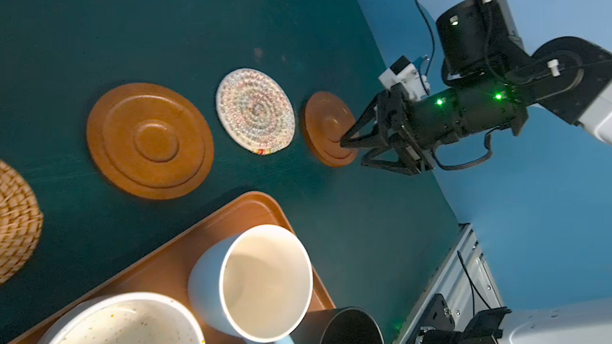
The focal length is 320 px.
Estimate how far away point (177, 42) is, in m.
0.349
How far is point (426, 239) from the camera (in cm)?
59.6
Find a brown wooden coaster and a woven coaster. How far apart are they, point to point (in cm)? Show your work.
Brown wooden coaster: at (150, 136), depth ≈ 30.5 cm
Woven coaster: at (255, 112), depth ≈ 39.1 cm
Difference in the image plane ≈ 8.7 cm
Depth difference = 39.1 − 30.5 = 8.6 cm
Straight-line distance = √(difference in the image plane² + depth difference²) = √(8.7² + 8.6²) = 12.2 cm
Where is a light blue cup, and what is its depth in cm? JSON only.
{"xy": [252, 281], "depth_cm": 32.0}
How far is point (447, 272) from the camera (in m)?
0.603
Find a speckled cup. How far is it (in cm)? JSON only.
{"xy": [117, 331], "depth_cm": 25.5}
